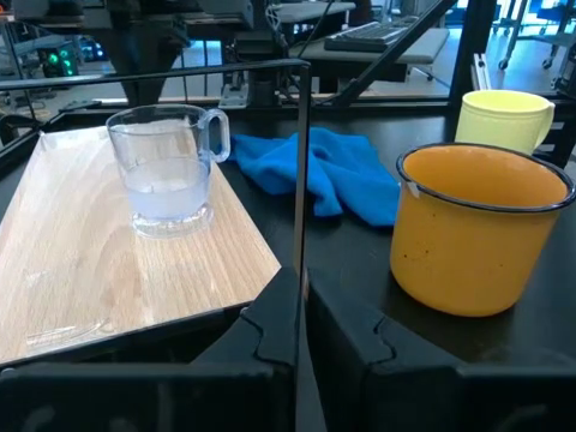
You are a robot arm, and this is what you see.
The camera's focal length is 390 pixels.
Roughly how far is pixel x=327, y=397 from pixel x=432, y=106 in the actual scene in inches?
30.0 inches

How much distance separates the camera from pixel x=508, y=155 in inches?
12.4 inches

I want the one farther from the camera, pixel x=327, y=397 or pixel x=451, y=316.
pixel x=451, y=316

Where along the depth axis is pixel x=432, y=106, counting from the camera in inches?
29.6 inches

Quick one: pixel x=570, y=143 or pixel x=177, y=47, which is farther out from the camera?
pixel x=570, y=143

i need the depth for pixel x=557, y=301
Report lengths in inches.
12.1 inches

